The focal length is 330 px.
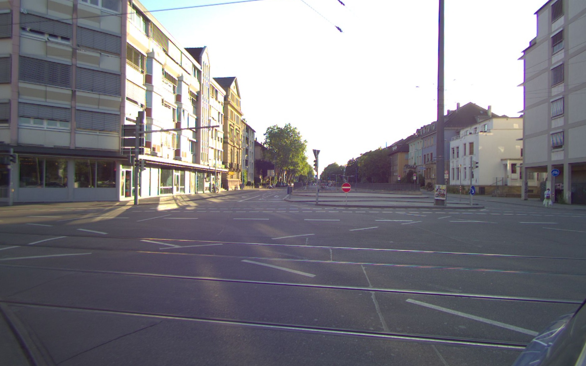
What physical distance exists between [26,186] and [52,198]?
357cm

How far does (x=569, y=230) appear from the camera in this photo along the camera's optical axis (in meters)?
10.9

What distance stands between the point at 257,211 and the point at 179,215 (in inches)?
150

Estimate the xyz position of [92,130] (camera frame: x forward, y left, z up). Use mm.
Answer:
(24123, 15162, 3819)

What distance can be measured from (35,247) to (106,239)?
1492 millimetres

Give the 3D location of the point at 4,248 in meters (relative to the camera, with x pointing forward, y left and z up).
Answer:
(6.67, 6.08, -1.33)

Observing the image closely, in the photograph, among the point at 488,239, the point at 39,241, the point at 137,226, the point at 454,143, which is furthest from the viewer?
the point at 454,143

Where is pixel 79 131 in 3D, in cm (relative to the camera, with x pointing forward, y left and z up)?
(2358, 1585, 365)

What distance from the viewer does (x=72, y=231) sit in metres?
9.19

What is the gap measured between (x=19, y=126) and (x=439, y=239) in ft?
85.9

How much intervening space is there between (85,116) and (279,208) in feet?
54.7

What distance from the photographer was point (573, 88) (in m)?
30.3

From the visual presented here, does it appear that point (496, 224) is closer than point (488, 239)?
No

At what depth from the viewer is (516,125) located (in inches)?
1959

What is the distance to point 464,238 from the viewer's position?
361 inches

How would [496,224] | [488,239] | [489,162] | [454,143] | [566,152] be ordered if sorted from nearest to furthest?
[488,239], [496,224], [566,152], [489,162], [454,143]

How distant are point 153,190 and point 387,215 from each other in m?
24.4

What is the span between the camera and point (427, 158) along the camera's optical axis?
7893 centimetres

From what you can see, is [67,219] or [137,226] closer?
[137,226]

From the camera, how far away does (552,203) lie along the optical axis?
1062 inches

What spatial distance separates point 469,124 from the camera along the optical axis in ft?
221

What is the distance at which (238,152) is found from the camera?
68631 mm

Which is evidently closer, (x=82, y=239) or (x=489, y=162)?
(x=82, y=239)
